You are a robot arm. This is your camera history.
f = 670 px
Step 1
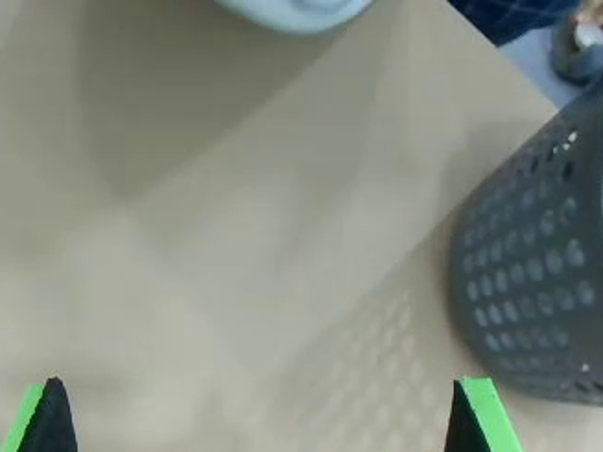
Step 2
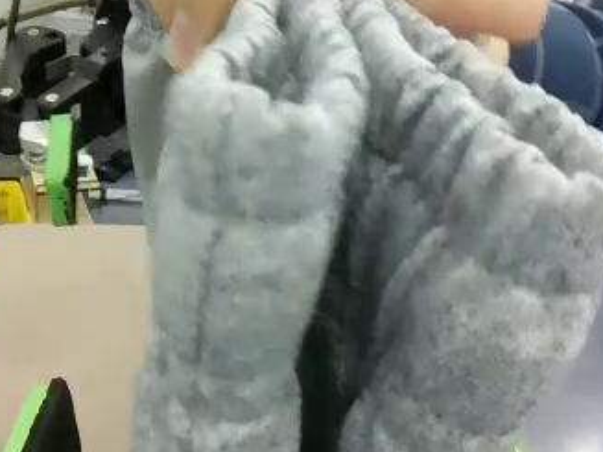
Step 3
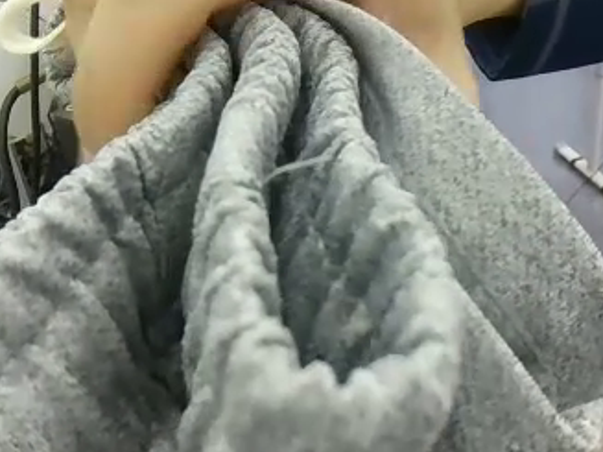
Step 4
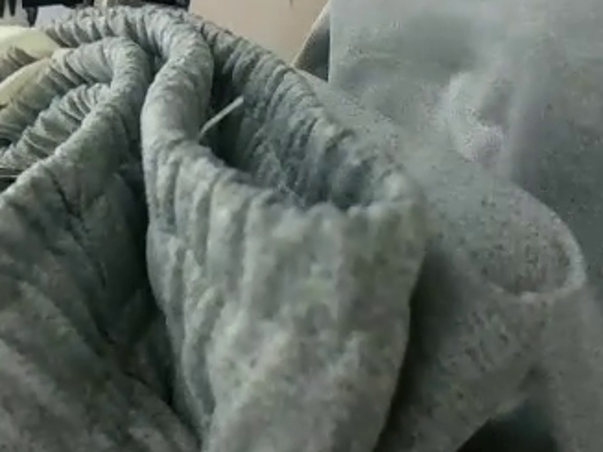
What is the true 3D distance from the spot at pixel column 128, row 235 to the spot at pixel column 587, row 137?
Roughly 13.8 cm
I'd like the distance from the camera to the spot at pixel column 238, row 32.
Roughly 52.7 cm
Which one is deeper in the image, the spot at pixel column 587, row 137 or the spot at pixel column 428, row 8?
The spot at pixel column 428, row 8
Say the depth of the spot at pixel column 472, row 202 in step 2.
Roughly 7.3 cm
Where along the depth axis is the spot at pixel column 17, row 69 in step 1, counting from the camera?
Roughly 43.2 cm
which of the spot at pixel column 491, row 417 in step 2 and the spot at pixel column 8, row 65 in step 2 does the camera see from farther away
The spot at pixel column 8, row 65 in step 2
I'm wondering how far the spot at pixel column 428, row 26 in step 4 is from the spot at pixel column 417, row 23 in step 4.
Roughly 0.7 cm
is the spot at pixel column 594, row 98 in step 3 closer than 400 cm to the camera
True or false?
True
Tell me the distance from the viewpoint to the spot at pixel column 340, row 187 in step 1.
Roughly 48.9 cm
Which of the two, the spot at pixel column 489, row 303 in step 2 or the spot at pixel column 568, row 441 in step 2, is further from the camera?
The spot at pixel column 568, row 441 in step 2
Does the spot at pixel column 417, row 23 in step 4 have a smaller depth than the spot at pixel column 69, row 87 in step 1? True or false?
True
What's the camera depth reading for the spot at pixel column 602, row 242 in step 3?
Roughly 213.6 cm
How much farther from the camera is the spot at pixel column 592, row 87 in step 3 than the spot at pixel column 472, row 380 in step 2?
306.6 cm
